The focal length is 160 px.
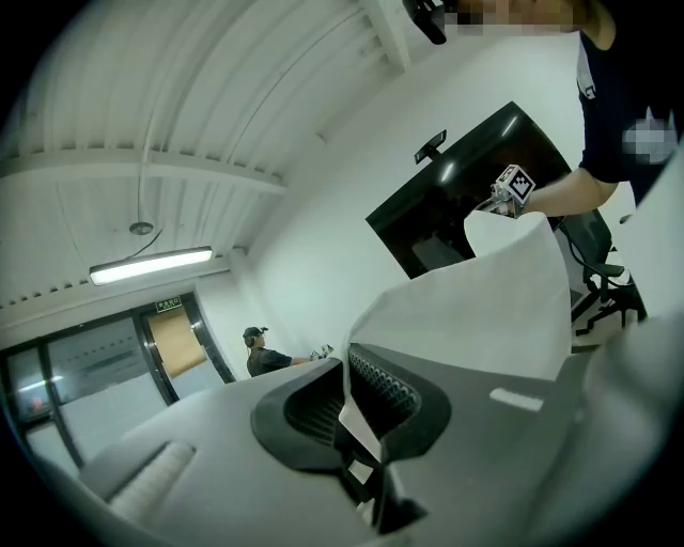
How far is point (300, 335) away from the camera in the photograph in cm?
201.5

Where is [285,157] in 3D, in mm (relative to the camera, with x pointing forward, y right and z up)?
(1480, -626, 1211)

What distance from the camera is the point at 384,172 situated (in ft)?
4.030

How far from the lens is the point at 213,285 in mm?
1997

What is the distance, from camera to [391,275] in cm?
135.0

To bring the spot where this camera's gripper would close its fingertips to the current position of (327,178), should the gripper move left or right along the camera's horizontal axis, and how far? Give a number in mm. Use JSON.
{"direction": "left", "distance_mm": 170}

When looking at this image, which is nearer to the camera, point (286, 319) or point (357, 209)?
point (357, 209)

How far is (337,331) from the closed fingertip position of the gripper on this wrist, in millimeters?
1740

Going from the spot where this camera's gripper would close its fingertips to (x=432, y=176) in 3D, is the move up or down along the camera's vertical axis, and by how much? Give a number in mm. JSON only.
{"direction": "up", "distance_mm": 541}

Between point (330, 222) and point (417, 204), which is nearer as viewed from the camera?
point (417, 204)

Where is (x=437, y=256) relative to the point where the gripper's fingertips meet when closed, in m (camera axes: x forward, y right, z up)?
(0.665, 0.485, 0.119)

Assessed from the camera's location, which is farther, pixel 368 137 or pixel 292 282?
pixel 292 282

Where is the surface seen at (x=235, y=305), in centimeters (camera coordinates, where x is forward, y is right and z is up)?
(211.4, -161.7, -53.6)

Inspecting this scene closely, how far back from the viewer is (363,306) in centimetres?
152.0

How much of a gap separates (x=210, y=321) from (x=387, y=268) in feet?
7.574

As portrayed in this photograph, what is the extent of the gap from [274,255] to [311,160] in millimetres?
1240

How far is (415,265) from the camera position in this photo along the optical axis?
835 mm

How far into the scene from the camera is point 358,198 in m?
1.372

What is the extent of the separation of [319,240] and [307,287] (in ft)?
1.855

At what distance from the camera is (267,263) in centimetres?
209.3

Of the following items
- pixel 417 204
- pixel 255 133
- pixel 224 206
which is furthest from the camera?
pixel 224 206

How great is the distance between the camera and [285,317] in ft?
6.881

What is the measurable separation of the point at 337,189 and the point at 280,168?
76.2cm

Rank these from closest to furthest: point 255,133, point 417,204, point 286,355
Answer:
point 417,204, point 255,133, point 286,355

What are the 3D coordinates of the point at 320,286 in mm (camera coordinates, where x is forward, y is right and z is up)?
(1729, -258, -191)

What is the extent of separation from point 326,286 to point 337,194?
36.87 inches

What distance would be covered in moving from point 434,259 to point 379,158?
1020 millimetres
